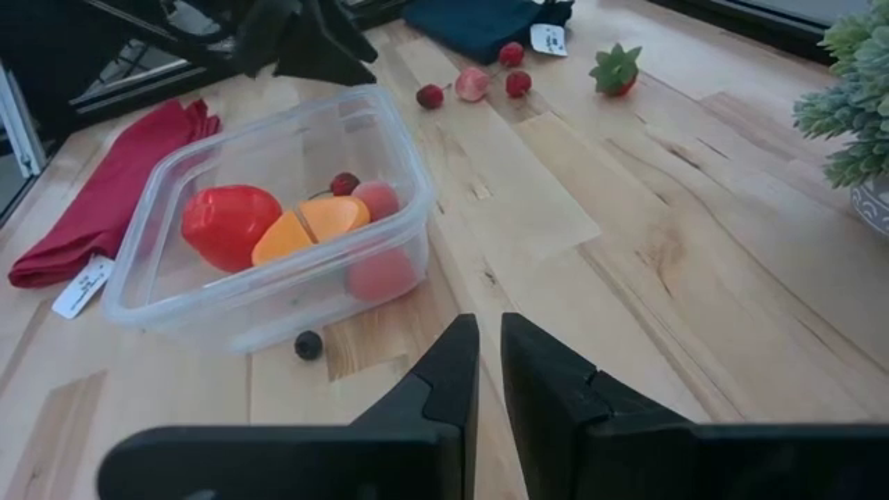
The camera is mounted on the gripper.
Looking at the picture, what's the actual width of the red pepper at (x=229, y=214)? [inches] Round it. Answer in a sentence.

To fit around the red pepper at (x=229, y=214), the fingers should spread 2 inches.

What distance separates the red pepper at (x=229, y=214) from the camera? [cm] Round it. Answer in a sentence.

The z-distance from the camera to the red pepper at (x=229, y=214) is 28 centimeters.

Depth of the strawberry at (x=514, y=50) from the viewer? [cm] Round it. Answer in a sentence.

The strawberry at (x=514, y=50) has a depth from the camera of 44 centimeters.

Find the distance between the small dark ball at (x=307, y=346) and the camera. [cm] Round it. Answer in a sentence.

The range from the camera to the small dark ball at (x=307, y=346) is 25 centimeters.

